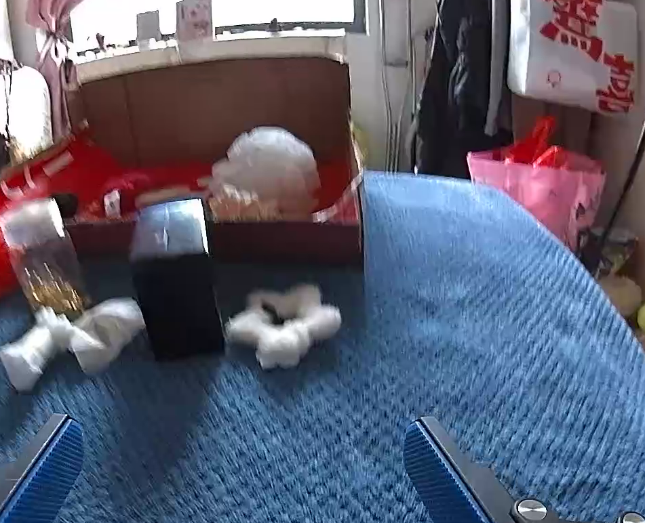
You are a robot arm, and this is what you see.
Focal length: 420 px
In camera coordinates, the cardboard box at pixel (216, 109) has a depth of 45.8 cm.
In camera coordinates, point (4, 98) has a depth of 132.4 cm.
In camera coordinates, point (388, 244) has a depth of 32.0 cm.
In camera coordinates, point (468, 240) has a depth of 33.3 cm.
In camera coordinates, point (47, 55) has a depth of 158.1 cm.
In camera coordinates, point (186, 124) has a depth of 46.7 cm.
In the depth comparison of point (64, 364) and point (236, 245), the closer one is point (64, 364).
